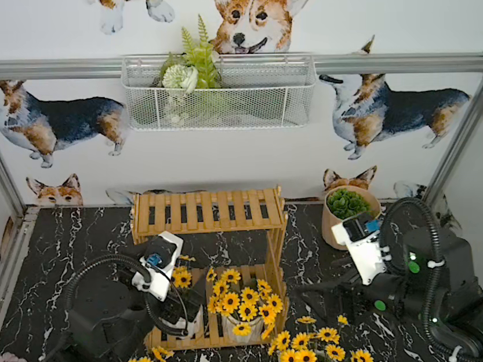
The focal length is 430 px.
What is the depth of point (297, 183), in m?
1.247
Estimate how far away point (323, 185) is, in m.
1.242
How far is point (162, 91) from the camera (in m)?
0.861
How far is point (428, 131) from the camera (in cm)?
111.5
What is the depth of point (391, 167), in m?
1.192
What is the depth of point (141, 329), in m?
0.576
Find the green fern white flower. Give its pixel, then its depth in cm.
(196, 67), 83.5 cm
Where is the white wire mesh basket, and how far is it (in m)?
(269, 90), 0.860 m
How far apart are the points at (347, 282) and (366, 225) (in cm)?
8.1
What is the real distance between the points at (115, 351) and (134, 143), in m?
0.708
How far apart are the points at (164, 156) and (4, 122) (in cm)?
40.0
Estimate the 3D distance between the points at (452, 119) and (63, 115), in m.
0.965
